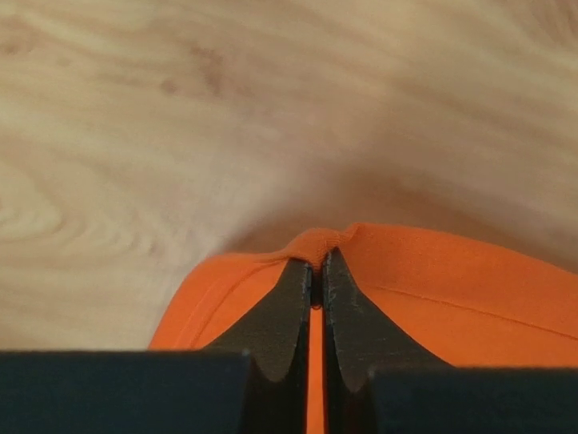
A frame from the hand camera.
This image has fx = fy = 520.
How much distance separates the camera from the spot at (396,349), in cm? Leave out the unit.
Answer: 8.0
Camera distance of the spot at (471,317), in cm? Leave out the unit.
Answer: 22.8
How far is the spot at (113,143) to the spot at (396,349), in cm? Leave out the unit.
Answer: 19.5
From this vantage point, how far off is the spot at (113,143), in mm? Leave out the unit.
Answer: 241
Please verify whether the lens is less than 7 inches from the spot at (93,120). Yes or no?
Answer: No.
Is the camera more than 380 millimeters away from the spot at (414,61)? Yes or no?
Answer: No.
